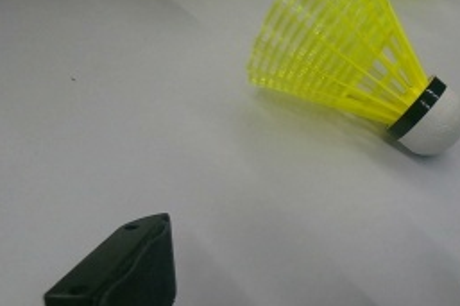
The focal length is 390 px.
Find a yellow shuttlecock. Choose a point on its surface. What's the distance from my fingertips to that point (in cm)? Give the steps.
Where the fingertips would meet: at (320, 231), depth ≈ 11.2 cm
Yellow shuttlecock: at (333, 56), depth ≈ 13.4 cm
Ahead = object depth - fingertip depth = 13.4 - 11.2 = 2.2 cm
Right of the fingertips ≈ 0.6 cm
Down from the fingertips ≈ -5.9 cm
Total distance = √(ahead² + right² + down²) = √(2.2² + 0.6² + (-5.9)²) = 6.3 cm
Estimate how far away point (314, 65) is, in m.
0.137
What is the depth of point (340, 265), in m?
0.127
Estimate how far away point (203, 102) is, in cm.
16.1
